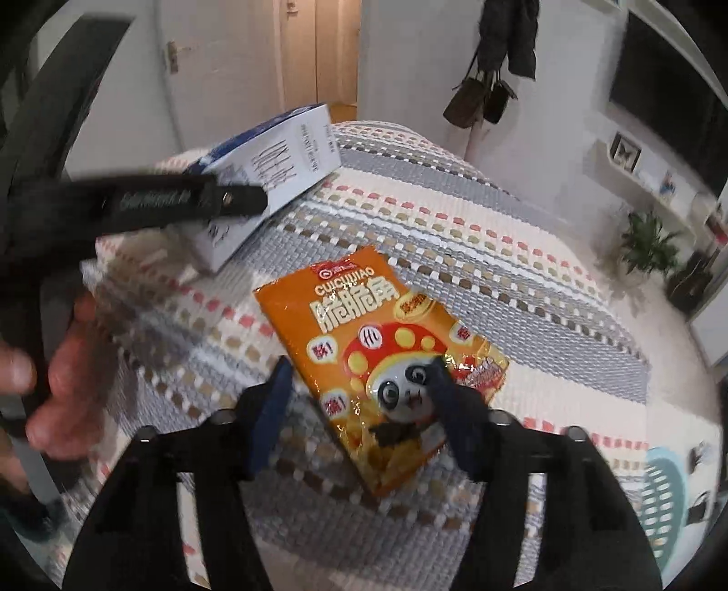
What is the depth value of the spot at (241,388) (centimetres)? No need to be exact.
The range from the camera to the spot at (241,388) is 12 cm.
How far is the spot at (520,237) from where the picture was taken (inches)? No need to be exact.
The camera is separated from the spot at (520,237) by 8 in.
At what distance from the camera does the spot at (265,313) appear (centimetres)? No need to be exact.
The range from the camera to the spot at (265,313) is 14 cm.
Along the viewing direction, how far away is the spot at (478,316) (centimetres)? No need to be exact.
In this image, the depth of the spot at (478,316) is roughly 15 cm.
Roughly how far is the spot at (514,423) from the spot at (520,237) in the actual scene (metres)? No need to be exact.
The distance of the spot at (514,423) from the spot at (520,237) is about 0.16 m.
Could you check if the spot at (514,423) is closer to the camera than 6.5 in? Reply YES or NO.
YES
